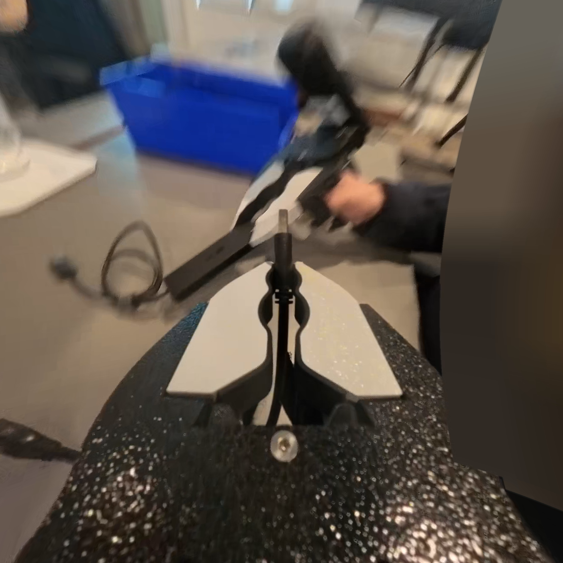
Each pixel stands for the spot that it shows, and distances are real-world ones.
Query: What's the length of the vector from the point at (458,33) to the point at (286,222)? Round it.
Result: 290 centimetres.
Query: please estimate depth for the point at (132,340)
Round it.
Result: 22 centimetres.
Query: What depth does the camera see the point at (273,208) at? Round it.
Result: 22 centimetres.
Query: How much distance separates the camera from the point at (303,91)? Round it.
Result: 21 centimetres.
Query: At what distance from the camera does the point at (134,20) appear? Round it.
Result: 290 centimetres.
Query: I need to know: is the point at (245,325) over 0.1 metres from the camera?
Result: No.
